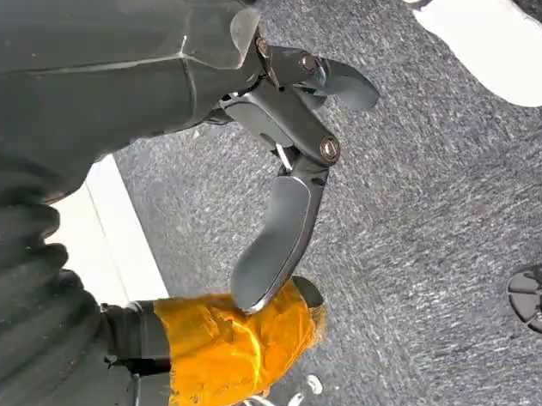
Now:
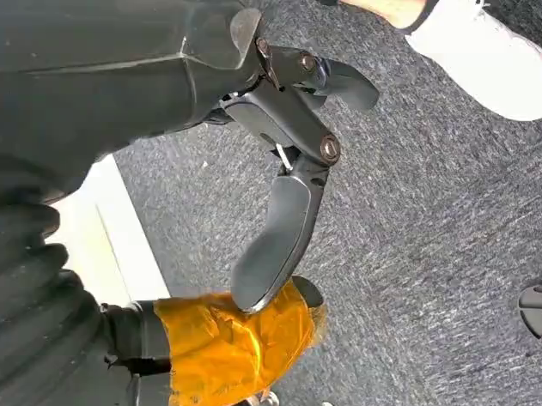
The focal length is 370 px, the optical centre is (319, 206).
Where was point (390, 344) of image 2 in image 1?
[378, 322]
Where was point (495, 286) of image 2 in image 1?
[485, 270]
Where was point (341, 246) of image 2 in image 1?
[333, 224]
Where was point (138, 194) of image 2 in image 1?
[125, 162]
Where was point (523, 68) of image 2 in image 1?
[532, 52]
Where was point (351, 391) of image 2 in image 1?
[337, 366]
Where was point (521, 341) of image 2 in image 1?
[507, 324]
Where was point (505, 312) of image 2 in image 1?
[493, 295]
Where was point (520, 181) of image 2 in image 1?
[519, 167]
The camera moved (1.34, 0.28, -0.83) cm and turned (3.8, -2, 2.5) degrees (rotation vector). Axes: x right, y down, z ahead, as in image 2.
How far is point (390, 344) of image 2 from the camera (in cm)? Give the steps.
Same point in image 1: (378, 322)
Lens distortion: small
Without the rotation = (378, 322) rotated by (-3.8, 2, -2.5) degrees = (399, 347)
Disparity in x = 399 − 390 = 9 px, too small to triangulate
Estimated depth ≈ 70.4 cm
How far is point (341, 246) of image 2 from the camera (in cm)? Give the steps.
Same point in image 1: (333, 224)
Lens distortion: small
Without the rotation = (333, 224) rotated by (-3.8, 2, -2.5) degrees = (347, 248)
Disparity in x = 347 − 341 = 6 px, too small to triangulate
Estimated depth ≈ 75.5 cm
